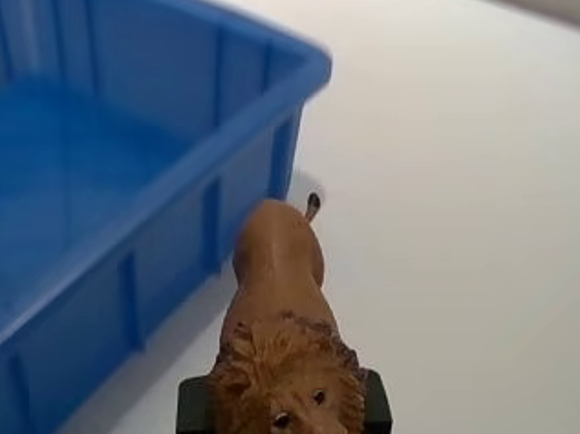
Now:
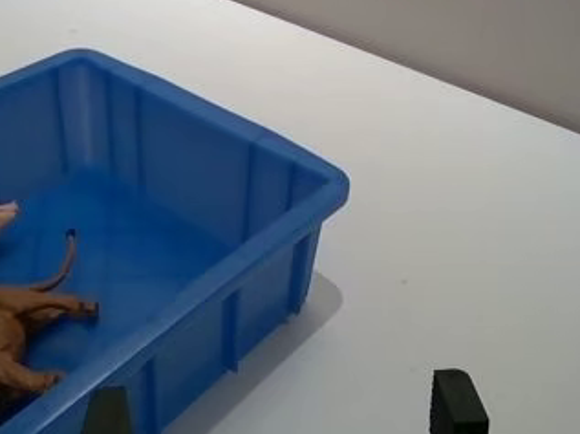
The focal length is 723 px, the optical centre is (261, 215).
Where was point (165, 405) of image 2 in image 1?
[146, 313]
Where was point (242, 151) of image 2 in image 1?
[209, 34]
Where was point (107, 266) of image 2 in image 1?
[67, 175]
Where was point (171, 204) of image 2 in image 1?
[132, 106]
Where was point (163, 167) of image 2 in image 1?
[121, 65]
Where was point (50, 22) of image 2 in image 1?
out of view
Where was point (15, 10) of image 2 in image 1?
out of view
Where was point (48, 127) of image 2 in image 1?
out of view
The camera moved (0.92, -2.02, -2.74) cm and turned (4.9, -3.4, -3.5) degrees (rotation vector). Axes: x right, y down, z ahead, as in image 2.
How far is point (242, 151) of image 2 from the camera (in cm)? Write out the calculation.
Same point in image 1: (209, 34)
Lens distortion: small
Without the rotation = (209, 34) rotated by (-4.9, 3.4, 3.5) degrees = (262, 97)
Shift in y = 97 - 151 = -54 px
Pixels from centre = 97 - 215 = -118 px
Depth = (focal length * move down - pixels from centre * move ahead) / shift = (723 * (-2.02) - (-118) * (-2.74)) / (-54) = (-1460.46 - 323.32) / (-54) = -1783.78 / (-54) = 33.0 cm
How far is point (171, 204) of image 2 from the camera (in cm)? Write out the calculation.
Same point in image 1: (132, 106)
Lens distortion: small
Without the rotation = (132, 106) rotated by (-4.9, 3.4, 3.5) degrees = (182, 163)
Shift in y = 163 - 204 = -41 px
Pixels from centre = 163 - 215 = -52 px
Depth = (focal length * move down - pixels from centre * move ahead) / shift = (723 * (-2.02) - (-52) * (-2.74)) / (-41) = (-1460.46 - 142.48) / (-41) = -1602.94 / (-41) = 39.1 cm
